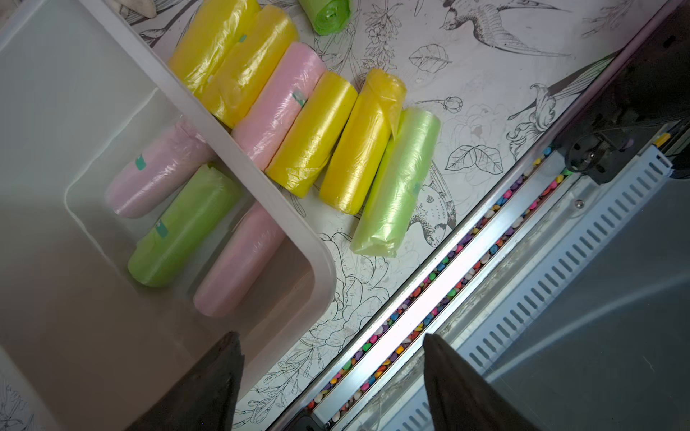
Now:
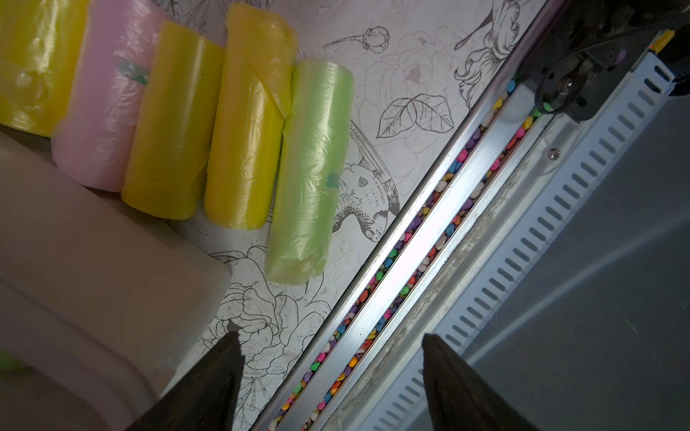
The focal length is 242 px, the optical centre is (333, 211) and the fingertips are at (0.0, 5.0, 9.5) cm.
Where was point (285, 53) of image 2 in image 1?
[401, 101]
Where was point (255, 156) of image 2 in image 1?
[365, 161]
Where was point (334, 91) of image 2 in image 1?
[428, 129]
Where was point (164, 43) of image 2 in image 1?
[323, 83]
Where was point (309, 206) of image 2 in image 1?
[399, 202]
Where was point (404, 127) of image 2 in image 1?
[466, 165]
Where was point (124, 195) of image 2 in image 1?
[268, 173]
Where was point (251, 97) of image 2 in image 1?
[371, 123]
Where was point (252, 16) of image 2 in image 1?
[385, 77]
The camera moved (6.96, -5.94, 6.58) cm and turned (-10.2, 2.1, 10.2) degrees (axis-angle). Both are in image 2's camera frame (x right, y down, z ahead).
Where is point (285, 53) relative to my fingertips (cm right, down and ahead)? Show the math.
Same point in image 1: (401, 101)
Lens distortion: small
Corrected for the turn = (401, 101) rotated by (10.2, -2.1, -10.2) degrees = (372, 34)
Shift in x = 372 - 285 = 87 px
Pixels from centre = 372 - 333 = 39 px
Depth = (focal length · move right - pixels from centre · move ahead) / shift = (242 · 6.96 - 39 · 6.58) / 87 = (1684.32 - 256.62) / 87 = 1427.7 / 87 = 16.4 cm
Right of the camera ≈ -3.2 cm
Down from the camera ≈ -10.1 cm
From the fingertips = (right, down, depth) - fingertips = (-3.2, -10.1, 16.4) - (0.0, 5.0, 9.5) = (-3.2, -15.1, 6.9) cm
If I closed now, would that point be between the fingertips? no
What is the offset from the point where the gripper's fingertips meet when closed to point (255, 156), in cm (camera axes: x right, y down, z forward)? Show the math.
Same point in image 1: (365, 161)
Lens distortion: small
Corrected for the turn = (365, 161) rotated by (10.2, -2.1, -10.2) degrees = (344, 110)
Shift in x = 344 - 255 = 89 px
Pixels from centre = 344 - 333 = 11 px
Depth = (focal length · move right - pixels from centre · move ahead) / shift = (242 · 6.96 - 11 · 6.58) / 89 = (1684.32 - 72.38) / 89 = 1611.94 / 89 = 18.1 cm
Right of the camera ≈ -5.8 cm
Down from the camera ≈ -3.8 cm
From the fingertips = (right, down, depth) - fingertips = (-5.8, -3.8, 18.1) - (0.0, 5.0, 9.5) = (-5.8, -8.8, 8.6) cm
If I closed now, would that point be between the fingertips? no
